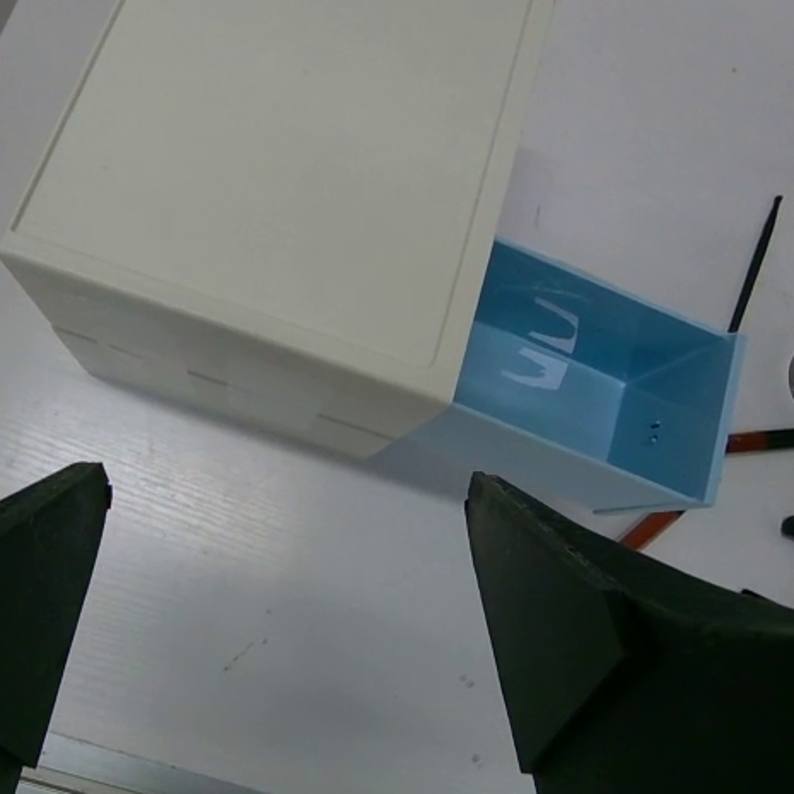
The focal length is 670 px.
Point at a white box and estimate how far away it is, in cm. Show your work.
Position in the image: (250, 233)
Edges: (61, 126), (491, 234)
Span in pixels = sqrt((491 - 61)^2 + (234 - 126)^2) = 443 px
Real span: about 16.3 cm
Depth = focal length * real span / span in pixels = 670 * 16.3 / 443 = 24.7 cm
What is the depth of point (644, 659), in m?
0.07
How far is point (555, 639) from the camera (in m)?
0.10
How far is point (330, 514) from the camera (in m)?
0.39
